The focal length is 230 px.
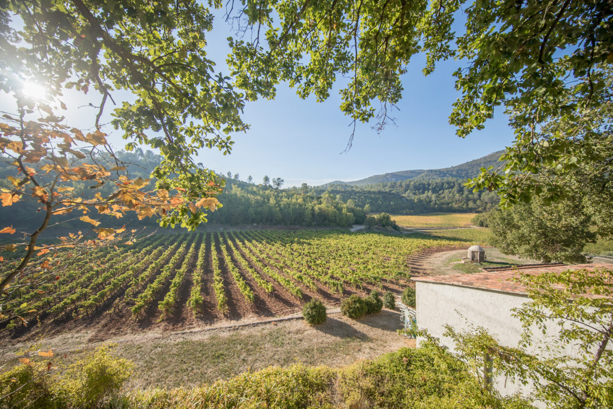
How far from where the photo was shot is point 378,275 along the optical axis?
1752cm

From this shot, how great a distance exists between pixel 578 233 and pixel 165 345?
2236 cm

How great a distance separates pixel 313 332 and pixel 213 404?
236 inches

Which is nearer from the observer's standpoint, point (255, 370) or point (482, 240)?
point (255, 370)

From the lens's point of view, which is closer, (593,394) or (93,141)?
(93,141)

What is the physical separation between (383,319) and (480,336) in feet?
25.4

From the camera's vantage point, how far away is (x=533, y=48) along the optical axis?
9.18ft

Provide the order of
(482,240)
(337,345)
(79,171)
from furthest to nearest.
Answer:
1. (482,240)
2. (337,345)
3. (79,171)

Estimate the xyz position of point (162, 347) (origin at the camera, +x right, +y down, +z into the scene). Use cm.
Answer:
(-572, 570, 904)

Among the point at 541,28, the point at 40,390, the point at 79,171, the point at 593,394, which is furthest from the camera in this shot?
the point at 40,390

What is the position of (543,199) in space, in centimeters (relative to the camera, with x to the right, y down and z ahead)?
(326, -7, 312)

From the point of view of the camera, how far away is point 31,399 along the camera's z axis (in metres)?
4.23

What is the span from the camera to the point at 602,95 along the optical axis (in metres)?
4.53

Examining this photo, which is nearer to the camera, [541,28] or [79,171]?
[79,171]

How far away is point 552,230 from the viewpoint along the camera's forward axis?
14.1 m

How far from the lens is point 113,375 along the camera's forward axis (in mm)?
5266

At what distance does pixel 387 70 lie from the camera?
11.3 ft

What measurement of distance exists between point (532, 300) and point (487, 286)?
0.91 m

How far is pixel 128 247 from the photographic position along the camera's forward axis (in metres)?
28.2

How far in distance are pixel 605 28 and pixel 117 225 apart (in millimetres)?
62882

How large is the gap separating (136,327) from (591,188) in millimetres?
18411

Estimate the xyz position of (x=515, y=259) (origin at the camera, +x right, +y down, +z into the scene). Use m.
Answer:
(21.84, 5.75, 23.80)

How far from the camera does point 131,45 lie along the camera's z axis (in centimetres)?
362
